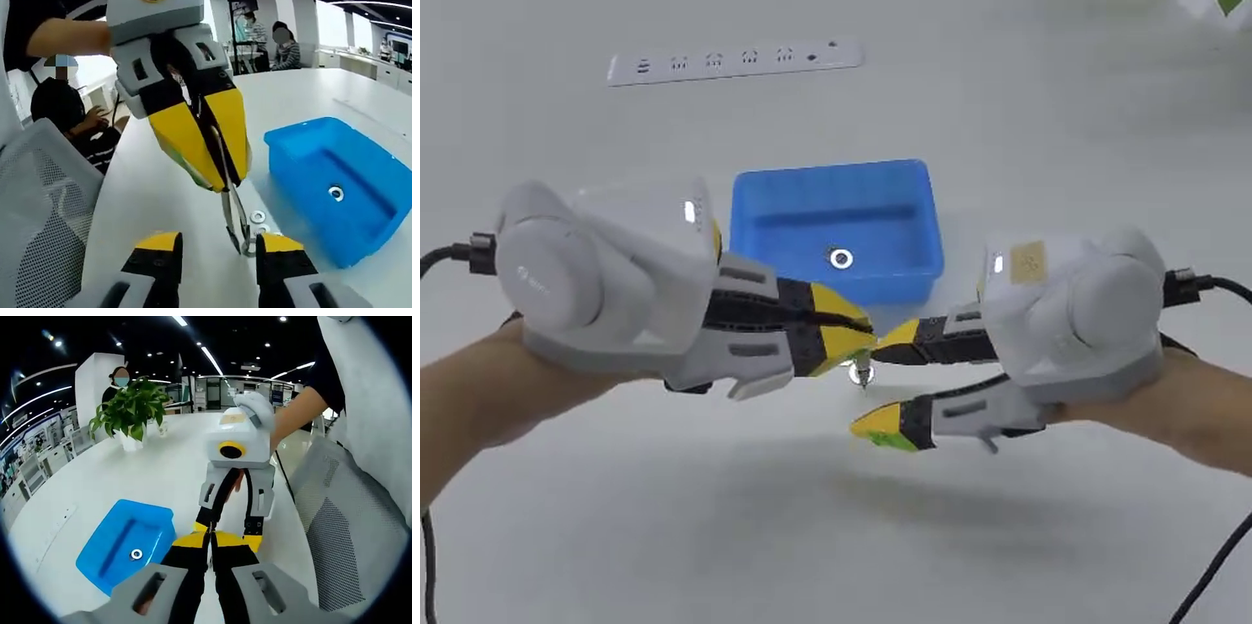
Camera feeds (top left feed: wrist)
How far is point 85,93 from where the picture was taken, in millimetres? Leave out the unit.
3136

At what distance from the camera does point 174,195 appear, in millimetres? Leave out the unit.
216

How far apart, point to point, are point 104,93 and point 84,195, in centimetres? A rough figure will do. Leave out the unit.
407

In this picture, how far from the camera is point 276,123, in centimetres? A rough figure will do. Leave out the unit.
32

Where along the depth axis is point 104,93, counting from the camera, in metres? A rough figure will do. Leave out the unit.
3.42

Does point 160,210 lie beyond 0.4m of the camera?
No.

